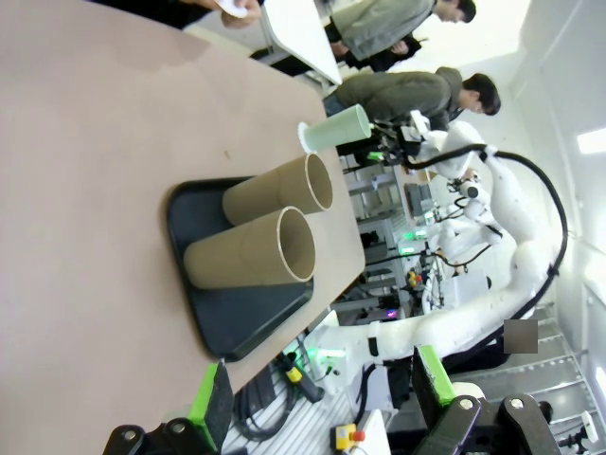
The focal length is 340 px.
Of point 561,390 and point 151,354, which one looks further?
point 561,390

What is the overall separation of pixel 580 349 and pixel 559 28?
11.740ft

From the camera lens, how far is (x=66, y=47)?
0.30 m

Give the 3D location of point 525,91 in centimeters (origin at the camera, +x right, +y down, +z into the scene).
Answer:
(322.1, -202.1, 380.4)

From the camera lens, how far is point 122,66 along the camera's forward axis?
0.38 metres

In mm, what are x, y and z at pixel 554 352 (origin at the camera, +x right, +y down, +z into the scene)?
(3002, 1366, 3041)

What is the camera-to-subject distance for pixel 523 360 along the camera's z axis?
3205 mm

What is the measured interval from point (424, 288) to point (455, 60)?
309.2 cm

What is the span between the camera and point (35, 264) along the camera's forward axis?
25.6 centimetres

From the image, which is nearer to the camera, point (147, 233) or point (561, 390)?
point (147, 233)

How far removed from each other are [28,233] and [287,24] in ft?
3.01

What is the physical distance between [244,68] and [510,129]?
15.604 feet

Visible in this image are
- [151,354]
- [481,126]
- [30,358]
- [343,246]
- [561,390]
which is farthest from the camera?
[481,126]

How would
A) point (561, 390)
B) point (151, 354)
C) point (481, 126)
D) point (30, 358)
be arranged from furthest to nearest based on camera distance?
point (481, 126) > point (561, 390) > point (151, 354) > point (30, 358)

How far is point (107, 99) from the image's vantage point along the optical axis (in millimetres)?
353

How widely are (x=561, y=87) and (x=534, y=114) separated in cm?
89.0

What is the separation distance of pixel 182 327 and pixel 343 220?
58.3cm

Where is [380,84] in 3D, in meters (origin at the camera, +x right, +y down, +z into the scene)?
(0.381, -0.686, 1.443)

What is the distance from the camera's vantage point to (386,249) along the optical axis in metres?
2.44

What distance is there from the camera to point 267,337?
1.674 ft

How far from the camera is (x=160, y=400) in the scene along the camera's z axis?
1.106ft

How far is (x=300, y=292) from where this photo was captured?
2.055 feet
